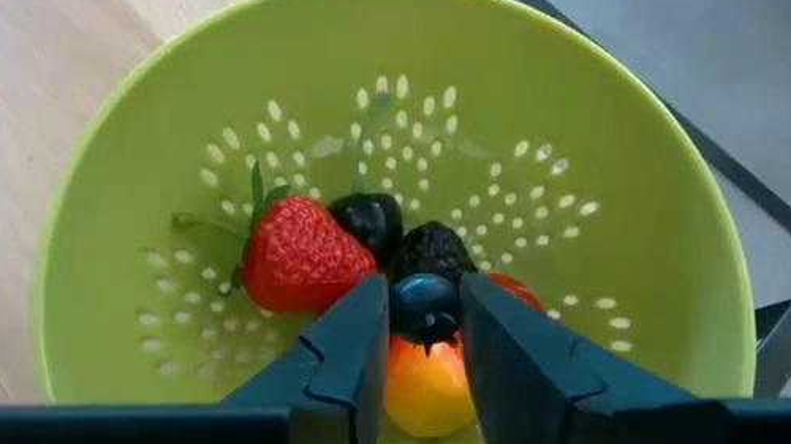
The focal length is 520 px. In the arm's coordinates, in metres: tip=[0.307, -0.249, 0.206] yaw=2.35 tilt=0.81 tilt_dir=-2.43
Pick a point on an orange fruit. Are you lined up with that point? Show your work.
Orange fruit: at (426, 387)
Where the gripper would land, going straight down: (418, 331)
Gap right in the picture ≈ 0.002 m
Gap up in the picture ≈ -0.013 m
Picture right, in the arm's axes = (cos(yaw), sin(yaw)) = (cos(2.35), sin(2.35)) = (-0.703, 0.711)
Picture up, in the arm's axes = (-sin(yaw), cos(yaw)) = (-0.711, -0.703)
Move = gap right * picture right + gap up * picture up = 0.002 * (-0.703, 0.711) + (-0.013) * (-0.711, -0.703) = (0.008, 0.011) m
Goal = tip + move = (0.307, -0.249) + (0.008, 0.011) = (0.315, -0.238) m
Distance to move = sqrt(0.008^2 + 0.011^2) = 0.014 m
Lined up (within 0.02 m)? 0.014 < 0.02, so yes
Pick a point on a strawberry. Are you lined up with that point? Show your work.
Strawberry: at (302, 255)
Where the gripper would land, going straight down: (418, 331)
Gap right in the picture ≈ -0.030 m
Gap up in the picture ≈ 0.018 m
Picture right, in the arm's axes = (cos(yaw), sin(yaw)) = (cos(2.35), sin(2.35)) = (-0.703, 0.711)
Picture up, in the arm's axes = (-sin(yaw), cos(yaw)) = (-0.711, -0.703)
Move = gap right * picture right + gap up * picture up = -0.030 * (-0.703, 0.711) + 0.018 * (-0.711, -0.703) = (0.008, -0.034) m
Goal = tip + move = (0.307, -0.249) + (0.008, -0.034) = (0.315, -0.283) m
Distance to move = sqrt(0.008^2 + (-0.034)^2) = 0.035 m
Lined up (within 0.02 m)? 0.035 >= 0.02, so no
